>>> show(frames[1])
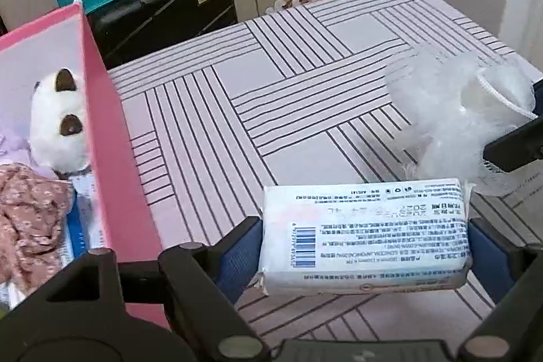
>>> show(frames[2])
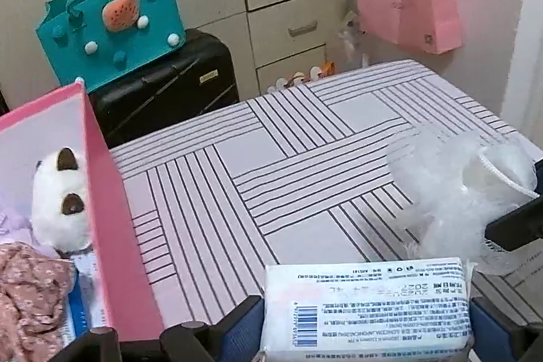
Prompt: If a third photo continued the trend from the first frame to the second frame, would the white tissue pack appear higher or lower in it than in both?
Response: lower

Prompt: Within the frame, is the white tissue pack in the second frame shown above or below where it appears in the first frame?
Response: below

